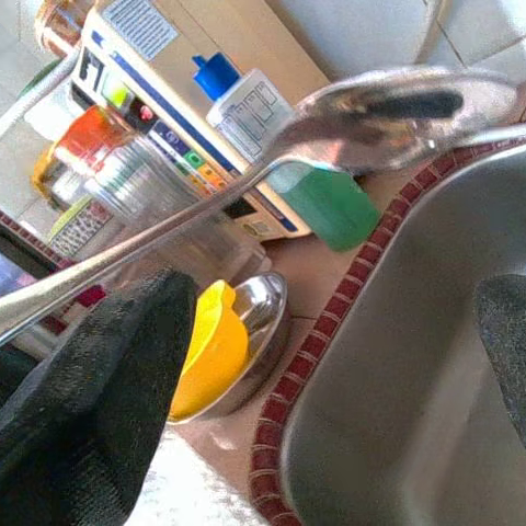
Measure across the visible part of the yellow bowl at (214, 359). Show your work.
Real span ≈ 10.5 cm
Endpoints: (202, 407), (232, 290)
Span in the image = √((232 - 202)² + (407 - 290)²) = 121 px
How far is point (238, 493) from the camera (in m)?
0.261
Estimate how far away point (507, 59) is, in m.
0.384
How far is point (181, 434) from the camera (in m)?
0.355
